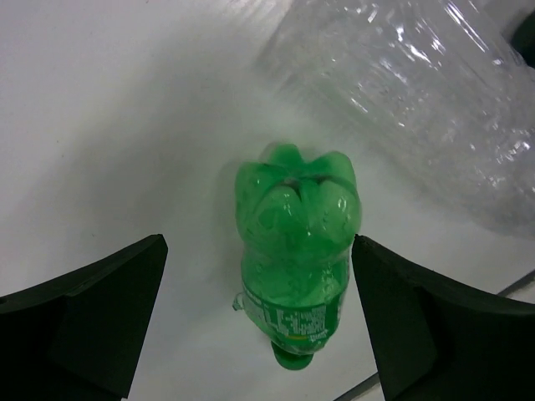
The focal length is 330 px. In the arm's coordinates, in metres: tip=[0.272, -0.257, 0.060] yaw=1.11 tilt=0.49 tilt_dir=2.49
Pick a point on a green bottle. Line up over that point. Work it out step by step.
Green bottle: at (298, 206)
Spot straight below the gripper: (255, 241)
Offset right in the picture ≈ 0.017 m
Offset up in the picture ≈ 0.020 m
Picture right, in the arm's axes = (cos(yaw), sin(yaw)) = (cos(1.11), sin(1.11)) = (0.445, 0.896)
Picture up, in the arm's axes = (-sin(yaw), cos(yaw)) = (-0.896, 0.445)
Move = offset right * picture right + offset up * picture up = 0.017 * (0.445, 0.896) + 0.020 * (-0.896, 0.445) = (-0.010, 0.024) m
Target = tip + move = (0.272, -0.257) + (-0.010, 0.024) = (0.262, -0.233) m
Length of the move = sqrt((-0.010)^2 + 0.024^2) = 0.026 m
Lined up to begin with (within 0.02 m)? 0.026 >= 0.02, so no
